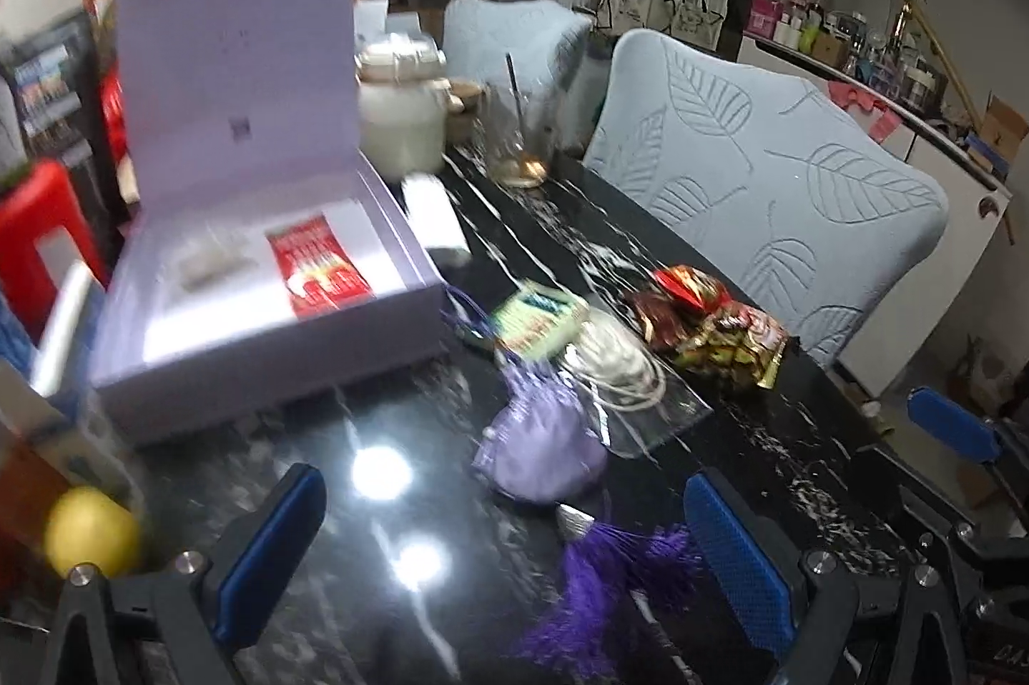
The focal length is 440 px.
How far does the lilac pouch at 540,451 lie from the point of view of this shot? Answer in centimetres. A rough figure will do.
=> 20 cm
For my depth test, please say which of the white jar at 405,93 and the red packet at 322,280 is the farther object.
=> The white jar
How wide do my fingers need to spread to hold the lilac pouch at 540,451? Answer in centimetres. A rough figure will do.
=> 6 cm
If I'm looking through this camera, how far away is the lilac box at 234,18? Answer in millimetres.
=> 239 mm
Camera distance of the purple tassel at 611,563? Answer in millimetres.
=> 182 mm
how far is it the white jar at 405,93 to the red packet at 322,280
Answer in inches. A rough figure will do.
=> 8 in
